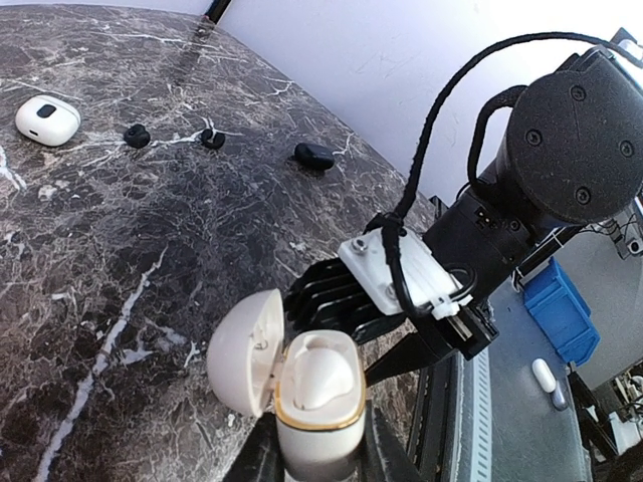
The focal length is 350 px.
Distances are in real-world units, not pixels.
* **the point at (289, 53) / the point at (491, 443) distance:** 84.5 cm
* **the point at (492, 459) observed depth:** 28.0 cm
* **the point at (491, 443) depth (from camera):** 29.8 cm
